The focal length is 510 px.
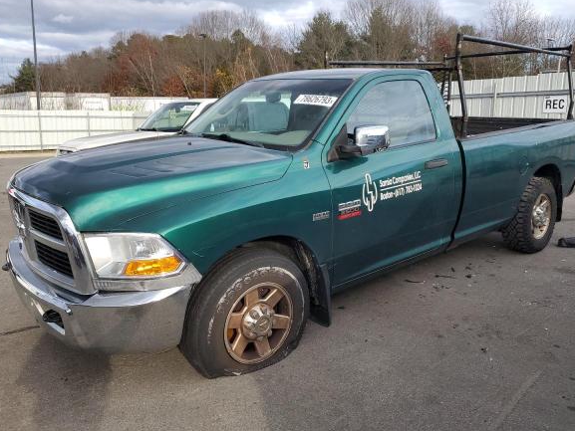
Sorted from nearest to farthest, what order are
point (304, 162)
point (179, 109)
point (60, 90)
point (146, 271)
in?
point (146, 271), point (304, 162), point (179, 109), point (60, 90)

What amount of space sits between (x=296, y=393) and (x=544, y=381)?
1488 millimetres

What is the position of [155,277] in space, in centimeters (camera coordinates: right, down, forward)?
(-67, 31, 260)

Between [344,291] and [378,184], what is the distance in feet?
3.17

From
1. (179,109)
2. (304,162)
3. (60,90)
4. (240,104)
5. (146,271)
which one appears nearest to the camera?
(146,271)

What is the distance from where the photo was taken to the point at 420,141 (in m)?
3.96

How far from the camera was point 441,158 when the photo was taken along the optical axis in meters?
4.02

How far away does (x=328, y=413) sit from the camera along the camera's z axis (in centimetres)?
275

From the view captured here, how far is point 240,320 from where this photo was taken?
9.81 ft

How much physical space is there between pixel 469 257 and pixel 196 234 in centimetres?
377

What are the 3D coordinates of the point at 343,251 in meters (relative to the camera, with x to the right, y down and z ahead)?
(0.38, 0.24, 3.44)

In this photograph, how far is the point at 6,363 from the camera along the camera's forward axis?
331cm

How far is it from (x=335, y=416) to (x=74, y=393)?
1505 millimetres

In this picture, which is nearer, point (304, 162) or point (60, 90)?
point (304, 162)

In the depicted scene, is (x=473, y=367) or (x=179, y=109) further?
(x=179, y=109)

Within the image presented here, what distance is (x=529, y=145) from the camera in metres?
4.94

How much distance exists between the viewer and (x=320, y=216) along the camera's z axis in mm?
3220

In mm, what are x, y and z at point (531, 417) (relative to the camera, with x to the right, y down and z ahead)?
(1295, 1072, 2692)

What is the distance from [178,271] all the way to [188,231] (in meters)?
0.21

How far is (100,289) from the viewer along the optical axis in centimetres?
259

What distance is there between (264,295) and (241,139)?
1.17 meters

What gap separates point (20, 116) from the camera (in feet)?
69.6
